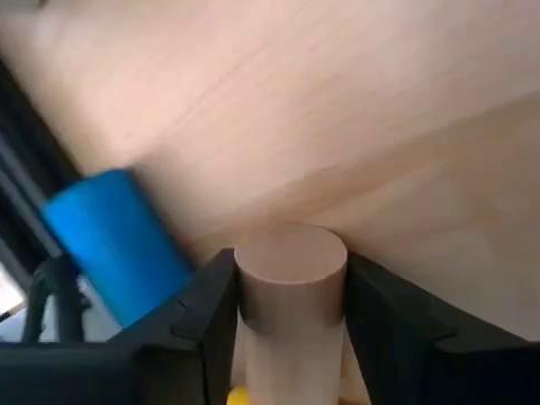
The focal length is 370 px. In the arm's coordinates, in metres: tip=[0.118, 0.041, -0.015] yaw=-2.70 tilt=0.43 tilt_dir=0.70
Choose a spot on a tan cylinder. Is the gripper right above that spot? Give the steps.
Tan cylinder: at (289, 276)
Spot straight below the gripper: (286, 270)
Error right in the picture: about 0.007 m
Error up in the picture: about 0.012 m
Picture right, in the arm's axes = (cos(yaw), sin(yaw)) = (cos(-2.70), sin(-2.70)) = (-0.904, -0.427)
Picture up, in the arm's axes = (-sin(yaw), cos(yaw)) = (0.427, -0.904)
Move = error right * picture right + error up * picture up = 0.007 * (-0.904, -0.427) + 0.012 * (0.427, -0.904) = (-0.001, -0.014) m
Goal = tip + move = (0.118, 0.041) + (-0.001, -0.014) = (0.117, 0.027) m
Length of the move = sqrt((-0.001)^2 + (-0.014)^2) = 0.014 m
Lined up (within 0.02 m)? 0.014 < 0.02, so yes
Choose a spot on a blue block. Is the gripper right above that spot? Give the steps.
Blue block: at (115, 248)
Spot straight below the gripper: (286, 270)
Error right in the picture: about -0.052 m
Error up in the picture: about 0.003 m
Picture right, in the arm's axes = (cos(yaw), sin(yaw)) = (cos(-2.70), sin(-2.70)) = (-0.904, -0.427)
Picture up, in the arm's axes = (-sin(yaw), cos(yaw)) = (0.427, -0.904)
Move = error right * picture right + error up * picture up = -0.052 * (-0.904, -0.427) + 0.003 * (0.427, -0.904) = (0.048, 0.019) m
Goal = tip + move = (0.118, 0.041) + (0.048, 0.019) = (0.166, 0.060) m
Length of the move = sqrt(0.048^2 + 0.019^2) = 0.052 m
Lined up (within 0.02 m)? 0.052 >= 0.02, so no
